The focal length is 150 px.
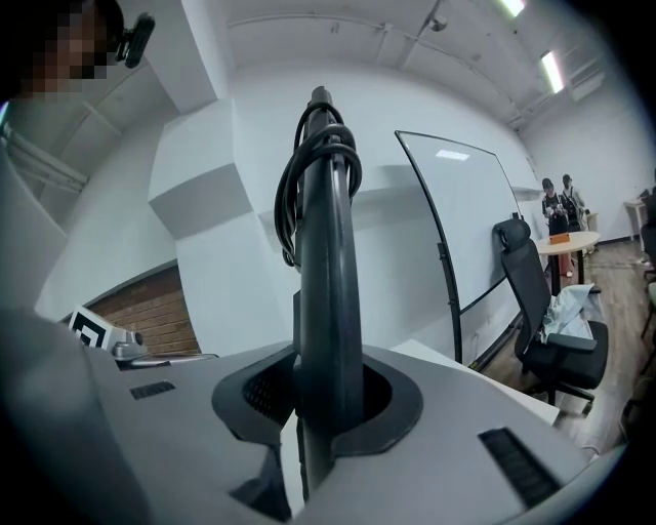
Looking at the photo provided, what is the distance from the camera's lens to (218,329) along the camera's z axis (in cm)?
52.8

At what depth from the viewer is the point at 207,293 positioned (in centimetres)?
53.4

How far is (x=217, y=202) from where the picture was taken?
505mm

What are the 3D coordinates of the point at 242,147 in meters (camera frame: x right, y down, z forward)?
(-0.379, -0.517, 0.545)

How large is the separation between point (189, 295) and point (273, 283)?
38.6cm

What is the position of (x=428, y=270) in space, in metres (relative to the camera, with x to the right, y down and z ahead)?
(0.623, 0.043, 0.856)

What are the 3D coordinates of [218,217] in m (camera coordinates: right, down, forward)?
(-0.441, -0.184, 0.543)

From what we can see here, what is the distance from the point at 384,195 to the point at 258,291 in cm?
77.8

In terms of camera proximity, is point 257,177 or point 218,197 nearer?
point 218,197

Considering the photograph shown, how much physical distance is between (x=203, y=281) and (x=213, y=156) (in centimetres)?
48.9

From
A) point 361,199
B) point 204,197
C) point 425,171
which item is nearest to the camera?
point 204,197

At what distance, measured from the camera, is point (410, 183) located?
0.716m

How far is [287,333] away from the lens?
560mm

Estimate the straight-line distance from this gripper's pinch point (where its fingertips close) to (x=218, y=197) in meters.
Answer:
0.640

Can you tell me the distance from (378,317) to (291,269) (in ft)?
1.747

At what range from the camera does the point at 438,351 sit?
2.731 feet

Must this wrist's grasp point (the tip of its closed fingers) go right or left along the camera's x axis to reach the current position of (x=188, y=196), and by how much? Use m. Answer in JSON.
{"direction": "left", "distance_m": 0.521}

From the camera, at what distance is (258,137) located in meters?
0.634

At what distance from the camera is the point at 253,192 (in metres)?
0.597

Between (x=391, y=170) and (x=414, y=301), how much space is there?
74.5 centimetres

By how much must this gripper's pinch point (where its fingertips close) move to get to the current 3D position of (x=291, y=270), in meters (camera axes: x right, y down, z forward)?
(-0.173, -0.018, 0.657)

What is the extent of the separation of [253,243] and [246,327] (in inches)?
13.04

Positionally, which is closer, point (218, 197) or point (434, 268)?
point (218, 197)

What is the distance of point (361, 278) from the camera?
0.804 metres

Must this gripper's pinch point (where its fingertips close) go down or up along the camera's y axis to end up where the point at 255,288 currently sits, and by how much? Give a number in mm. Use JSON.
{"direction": "down", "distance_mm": 44}

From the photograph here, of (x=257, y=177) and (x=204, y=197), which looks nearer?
(x=204, y=197)

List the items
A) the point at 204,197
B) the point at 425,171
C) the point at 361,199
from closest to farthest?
the point at 204,197
the point at 425,171
the point at 361,199
